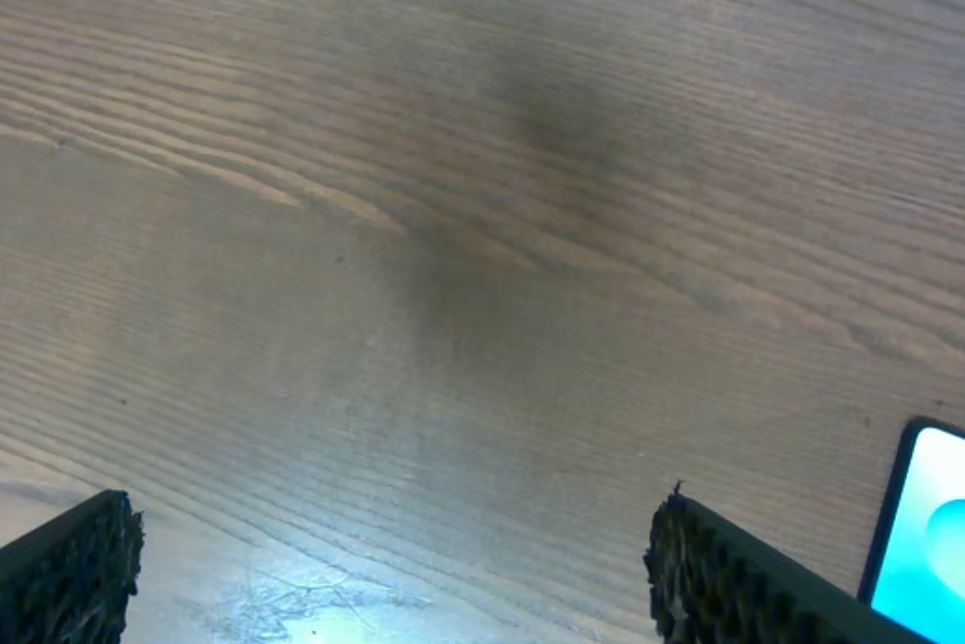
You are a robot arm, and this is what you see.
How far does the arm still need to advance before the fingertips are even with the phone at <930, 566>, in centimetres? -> Looks like 14 centimetres.
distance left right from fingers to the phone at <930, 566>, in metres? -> Estimate: 0.25 metres to the right.
